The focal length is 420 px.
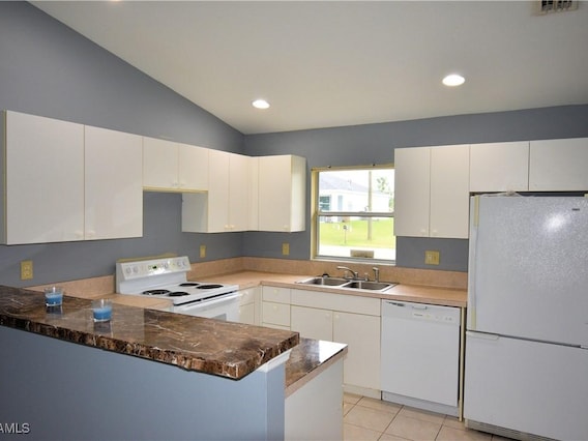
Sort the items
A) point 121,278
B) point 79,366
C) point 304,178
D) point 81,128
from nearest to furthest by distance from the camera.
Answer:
1. point 79,366
2. point 81,128
3. point 121,278
4. point 304,178

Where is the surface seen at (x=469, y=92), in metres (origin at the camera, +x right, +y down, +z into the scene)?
(1.36, -0.99, 3.31)

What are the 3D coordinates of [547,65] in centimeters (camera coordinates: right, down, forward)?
(167, -102, 282)

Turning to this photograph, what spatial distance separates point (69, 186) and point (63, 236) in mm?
316

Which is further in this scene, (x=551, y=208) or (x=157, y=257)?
(x=157, y=257)

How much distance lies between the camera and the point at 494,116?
362cm

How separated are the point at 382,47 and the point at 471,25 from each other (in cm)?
57

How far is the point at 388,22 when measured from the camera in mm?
2555

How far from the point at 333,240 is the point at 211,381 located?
10.7 feet

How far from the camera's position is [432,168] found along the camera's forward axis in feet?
11.6

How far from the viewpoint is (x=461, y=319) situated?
10.5 ft

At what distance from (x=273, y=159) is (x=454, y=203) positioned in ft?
5.85

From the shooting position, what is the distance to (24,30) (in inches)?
107

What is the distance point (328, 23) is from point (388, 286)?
2.29 metres

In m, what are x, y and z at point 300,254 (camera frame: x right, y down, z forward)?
(0.07, 0.36, 4.58)

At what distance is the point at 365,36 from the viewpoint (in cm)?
273

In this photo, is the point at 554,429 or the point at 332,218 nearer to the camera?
the point at 554,429

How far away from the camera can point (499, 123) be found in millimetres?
3601

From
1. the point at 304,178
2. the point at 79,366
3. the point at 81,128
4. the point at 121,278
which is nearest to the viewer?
the point at 79,366

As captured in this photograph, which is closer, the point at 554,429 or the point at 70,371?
the point at 70,371

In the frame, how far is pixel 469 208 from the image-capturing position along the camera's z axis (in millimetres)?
3230

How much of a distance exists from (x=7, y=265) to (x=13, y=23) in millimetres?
1531

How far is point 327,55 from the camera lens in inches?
119
